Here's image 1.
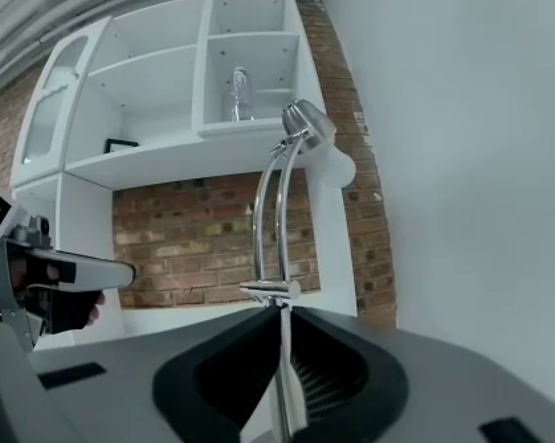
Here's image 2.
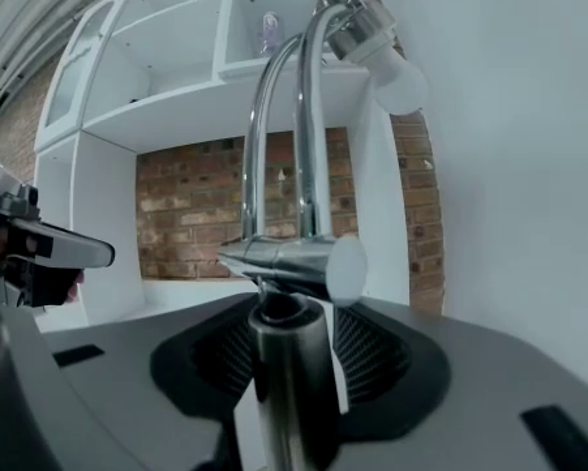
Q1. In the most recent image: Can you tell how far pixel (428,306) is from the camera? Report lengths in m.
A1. 0.610 m

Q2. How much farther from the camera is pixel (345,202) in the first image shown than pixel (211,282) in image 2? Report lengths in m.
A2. 0.160 m

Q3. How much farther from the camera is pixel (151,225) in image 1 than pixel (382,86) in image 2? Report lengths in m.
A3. 0.540 m

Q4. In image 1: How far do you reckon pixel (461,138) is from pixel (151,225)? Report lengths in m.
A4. 0.977 m

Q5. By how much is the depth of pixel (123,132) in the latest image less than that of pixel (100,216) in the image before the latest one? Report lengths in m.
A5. 0.148 m

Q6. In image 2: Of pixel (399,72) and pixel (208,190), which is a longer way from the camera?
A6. pixel (208,190)

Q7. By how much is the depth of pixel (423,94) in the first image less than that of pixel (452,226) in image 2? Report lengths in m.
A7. 0.093 m

